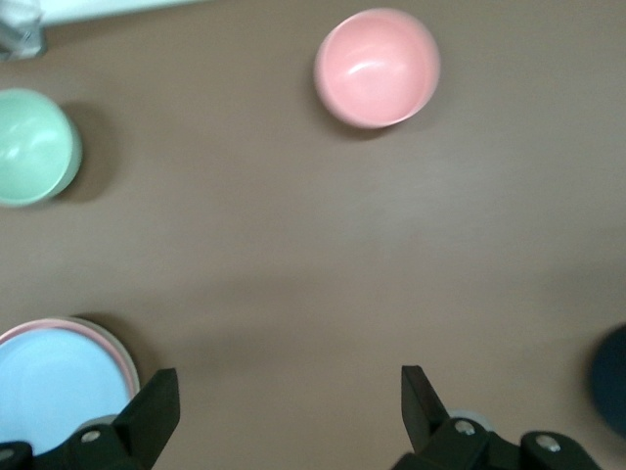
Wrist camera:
I'm checking: the point at column 310, row 232 further than 400 mm from the camera? Answer yes or no.
=> Yes.
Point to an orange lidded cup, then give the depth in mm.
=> No orange lidded cup in this image.
Point to a blue plate.
=> column 49, row 385
distance from the point at column 549, row 34 to the point at column 329, row 328, in mm? No need to be exact.
=> 474 mm.
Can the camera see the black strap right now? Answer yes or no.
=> No.
